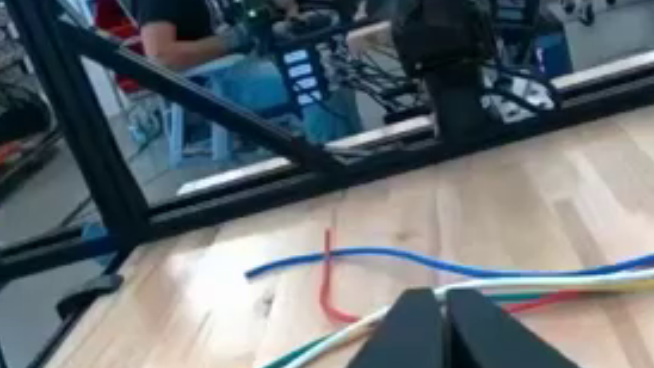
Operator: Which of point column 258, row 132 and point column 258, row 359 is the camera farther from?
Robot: Point column 258, row 132 sits farther back.
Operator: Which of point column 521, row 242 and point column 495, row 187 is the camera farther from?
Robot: Point column 495, row 187 sits farther back.
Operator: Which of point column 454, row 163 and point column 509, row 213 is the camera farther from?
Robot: Point column 454, row 163 sits farther back.
